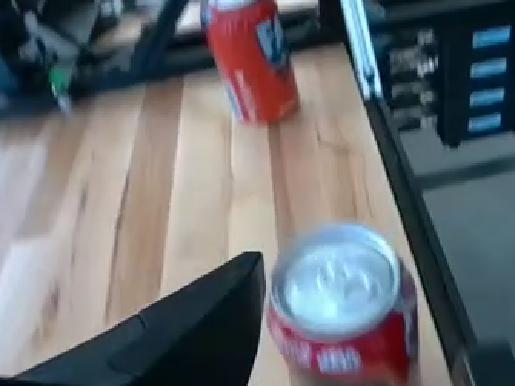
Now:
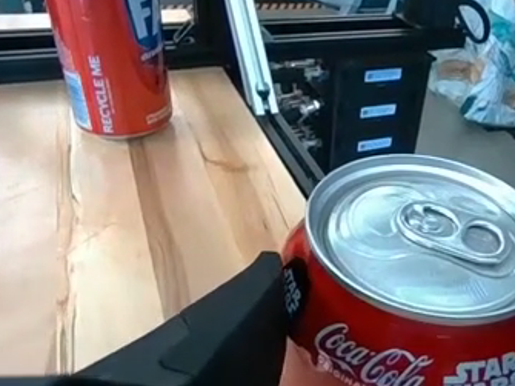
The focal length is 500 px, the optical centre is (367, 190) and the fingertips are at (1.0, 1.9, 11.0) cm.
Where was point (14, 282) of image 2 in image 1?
[199, 235]
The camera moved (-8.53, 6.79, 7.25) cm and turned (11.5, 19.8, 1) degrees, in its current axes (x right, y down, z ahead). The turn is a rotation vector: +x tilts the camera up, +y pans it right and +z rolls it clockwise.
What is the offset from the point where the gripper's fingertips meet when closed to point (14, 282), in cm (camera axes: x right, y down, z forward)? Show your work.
In image 1: (199, 235)
Lens distortion: small
Corrected for the turn = (199, 235) rotated by (-11.5, -19.8, -1) degrees = (-42, 368)
Parallax in y = 368 - 282 = 86 px
Pixels from centre = 368 - 190 = 178 px
Depth = (focal length * move down - pixels from centre * move ahead) / parallax = (500 * 6.79 - 178 * 7.25) / 86 = (3395 - 1290.5) / 86 = 2104.5 / 86 = 24.5 cm
Right of the camera: about -17.6 cm
Down from the camera: about 4.6 cm
From the fingertips = (right, down, depth) - fingertips = (-17.6, 4.6, 24.5) - (1.0, 1.9, 11.0) = (-18.6, 2.7, 13.5) cm
Would the fingertips close on that exact spot? no
